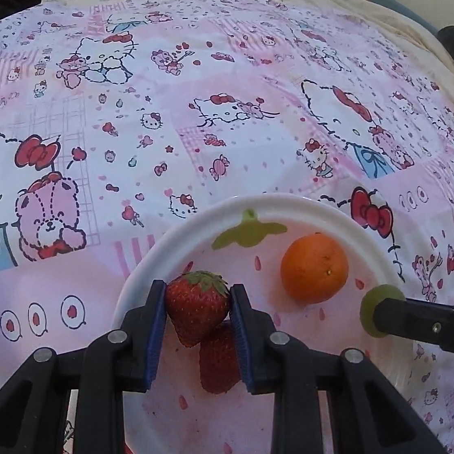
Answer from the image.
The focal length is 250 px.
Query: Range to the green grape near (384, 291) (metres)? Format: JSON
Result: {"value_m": 0.113}
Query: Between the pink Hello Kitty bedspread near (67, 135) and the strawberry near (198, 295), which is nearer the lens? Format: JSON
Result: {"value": "strawberry"}
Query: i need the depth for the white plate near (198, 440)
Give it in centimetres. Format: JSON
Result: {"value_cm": 10.3}
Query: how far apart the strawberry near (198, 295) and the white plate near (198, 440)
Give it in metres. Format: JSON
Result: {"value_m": 0.090}
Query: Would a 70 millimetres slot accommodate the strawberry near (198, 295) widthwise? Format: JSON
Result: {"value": true}
